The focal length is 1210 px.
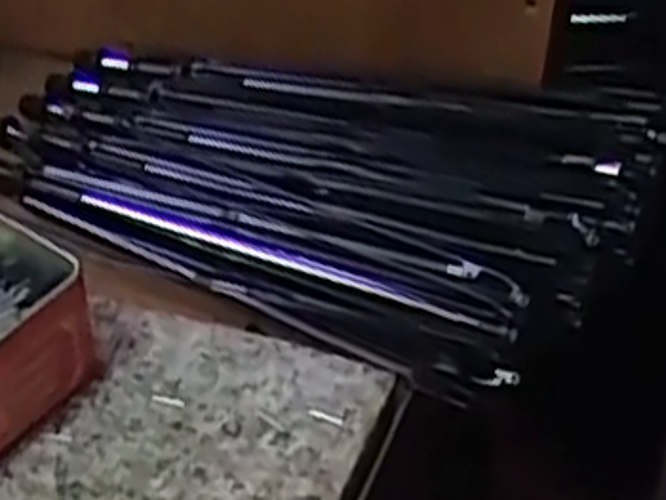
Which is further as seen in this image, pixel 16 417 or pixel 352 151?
pixel 352 151

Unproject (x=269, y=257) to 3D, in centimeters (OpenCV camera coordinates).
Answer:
(-2.6, 0.3, 49.1)

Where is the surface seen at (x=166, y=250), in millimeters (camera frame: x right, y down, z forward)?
(-72, 0, 519)

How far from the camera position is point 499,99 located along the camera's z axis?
568 millimetres

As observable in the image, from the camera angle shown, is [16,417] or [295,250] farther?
[295,250]

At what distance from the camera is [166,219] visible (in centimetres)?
51.9

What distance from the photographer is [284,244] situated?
48.9 centimetres

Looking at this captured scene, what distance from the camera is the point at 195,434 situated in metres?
0.426

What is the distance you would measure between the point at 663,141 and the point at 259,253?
175 mm

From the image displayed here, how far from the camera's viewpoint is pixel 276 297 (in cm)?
49.5

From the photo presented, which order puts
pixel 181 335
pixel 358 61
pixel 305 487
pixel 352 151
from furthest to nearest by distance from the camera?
pixel 358 61
pixel 352 151
pixel 181 335
pixel 305 487

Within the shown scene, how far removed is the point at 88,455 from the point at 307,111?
0.220m

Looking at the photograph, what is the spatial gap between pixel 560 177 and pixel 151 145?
19.2 cm

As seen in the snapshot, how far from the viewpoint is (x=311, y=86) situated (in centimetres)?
59.3

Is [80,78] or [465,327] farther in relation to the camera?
[80,78]

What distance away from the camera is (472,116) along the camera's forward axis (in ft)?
1.803

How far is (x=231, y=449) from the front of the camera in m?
0.422

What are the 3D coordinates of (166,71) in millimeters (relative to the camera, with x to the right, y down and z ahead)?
(-87, -94, 634)

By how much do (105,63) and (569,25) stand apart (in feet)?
0.805

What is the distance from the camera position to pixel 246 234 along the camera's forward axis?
1.634 ft

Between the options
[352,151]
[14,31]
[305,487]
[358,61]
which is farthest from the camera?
[14,31]

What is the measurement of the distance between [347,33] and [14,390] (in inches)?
10.22

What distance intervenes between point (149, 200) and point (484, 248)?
0.153m
